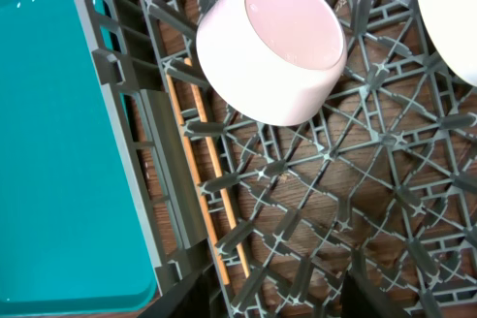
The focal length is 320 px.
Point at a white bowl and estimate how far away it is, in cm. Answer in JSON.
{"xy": [271, 43], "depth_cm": 20.8}
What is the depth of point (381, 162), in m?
0.306
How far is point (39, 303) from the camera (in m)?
0.423
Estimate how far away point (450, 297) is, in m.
0.308
